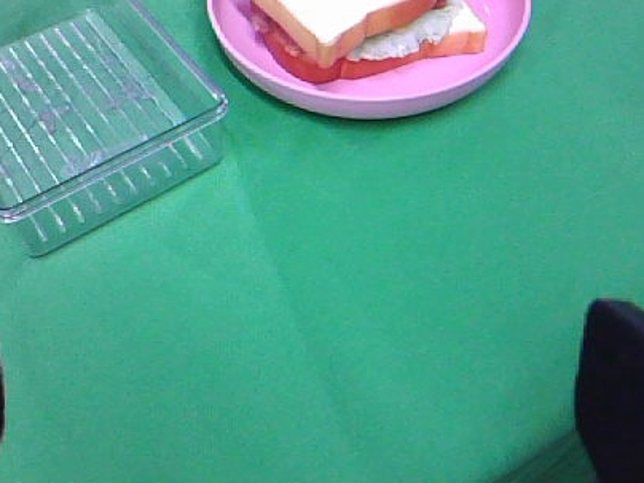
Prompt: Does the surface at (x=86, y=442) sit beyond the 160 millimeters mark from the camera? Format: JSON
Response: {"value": true}

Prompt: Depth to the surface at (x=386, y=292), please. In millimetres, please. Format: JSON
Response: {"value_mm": 414}

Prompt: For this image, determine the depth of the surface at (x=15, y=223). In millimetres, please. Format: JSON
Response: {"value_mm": 394}

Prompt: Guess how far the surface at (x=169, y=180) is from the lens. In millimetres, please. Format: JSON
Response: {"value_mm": 441}

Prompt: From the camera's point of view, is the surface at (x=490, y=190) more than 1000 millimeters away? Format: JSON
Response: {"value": false}

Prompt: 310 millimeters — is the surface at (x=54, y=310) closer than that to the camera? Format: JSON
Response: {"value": false}

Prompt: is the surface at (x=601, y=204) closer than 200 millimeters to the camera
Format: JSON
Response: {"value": false}

